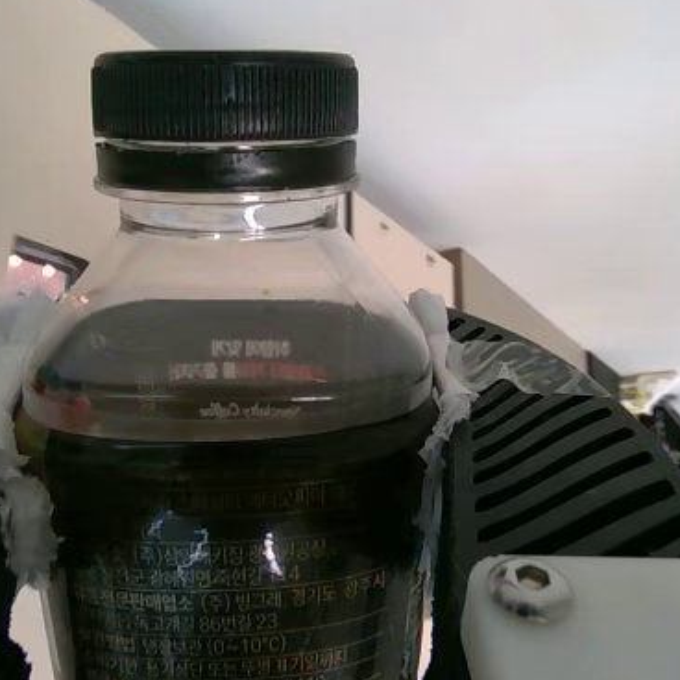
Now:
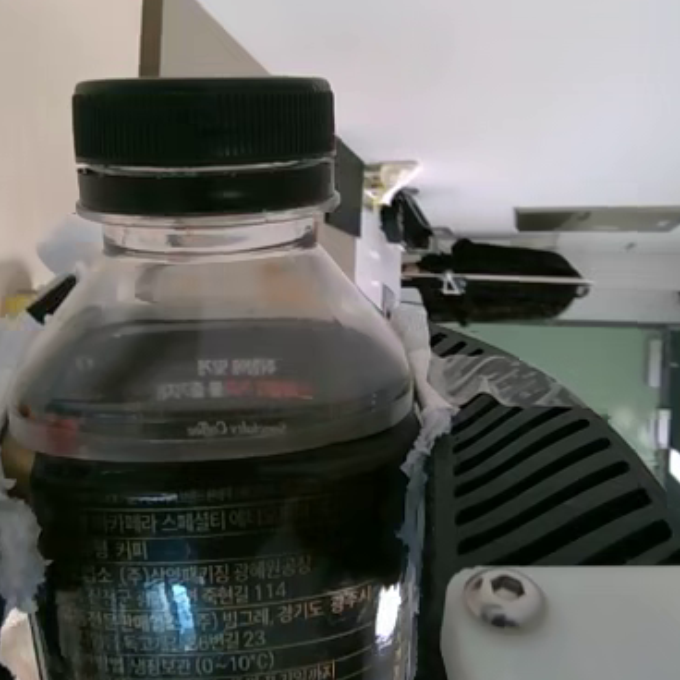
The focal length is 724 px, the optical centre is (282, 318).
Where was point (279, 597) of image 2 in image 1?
moved
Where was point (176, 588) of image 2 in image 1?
moved
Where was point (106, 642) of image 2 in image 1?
on the gripper
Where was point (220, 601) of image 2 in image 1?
moved
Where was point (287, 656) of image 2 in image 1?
moved
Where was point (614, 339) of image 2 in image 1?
out of view
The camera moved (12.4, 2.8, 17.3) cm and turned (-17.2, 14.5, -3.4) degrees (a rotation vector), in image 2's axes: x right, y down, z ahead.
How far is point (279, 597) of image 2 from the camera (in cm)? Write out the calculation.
Match in image 1: it moved, so can't triangulate
Estimated depth: about 8.9 cm
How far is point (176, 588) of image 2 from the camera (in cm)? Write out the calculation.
Match in image 1: it moved, so can't triangulate
Estimated depth: about 8.8 cm
